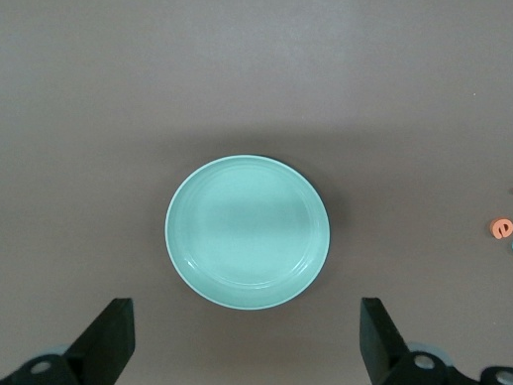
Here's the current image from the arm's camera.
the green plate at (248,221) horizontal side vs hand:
left
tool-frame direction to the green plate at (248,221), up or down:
down
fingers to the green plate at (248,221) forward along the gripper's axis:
31 cm
